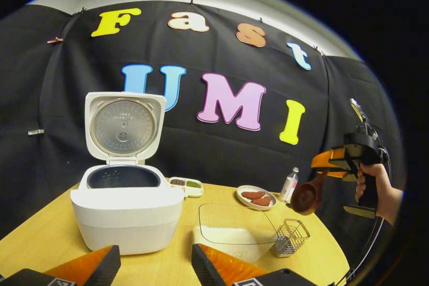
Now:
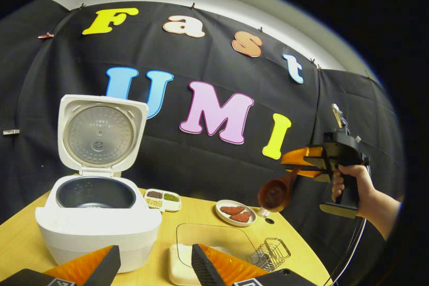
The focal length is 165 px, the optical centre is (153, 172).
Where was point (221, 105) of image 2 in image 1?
[235, 94]
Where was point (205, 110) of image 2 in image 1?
[220, 100]
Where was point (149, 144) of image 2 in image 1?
[169, 134]
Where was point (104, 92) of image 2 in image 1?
[122, 89]
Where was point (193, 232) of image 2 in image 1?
[215, 215]
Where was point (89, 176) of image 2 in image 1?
[116, 165]
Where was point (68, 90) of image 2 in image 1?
[87, 89]
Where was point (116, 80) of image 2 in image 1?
[132, 77]
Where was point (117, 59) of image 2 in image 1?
[130, 57]
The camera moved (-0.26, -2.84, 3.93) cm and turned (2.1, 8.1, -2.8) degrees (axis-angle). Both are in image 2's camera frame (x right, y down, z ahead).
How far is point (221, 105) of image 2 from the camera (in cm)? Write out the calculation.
Match in image 1: (235, 94)
Lens distortion: too large to triangulate
Depth by eye ≈ 69.0 cm
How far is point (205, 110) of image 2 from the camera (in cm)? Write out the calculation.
Match in image 1: (220, 100)
Lens distortion: too large to triangulate
Depth by eye ≈ 71.0 cm
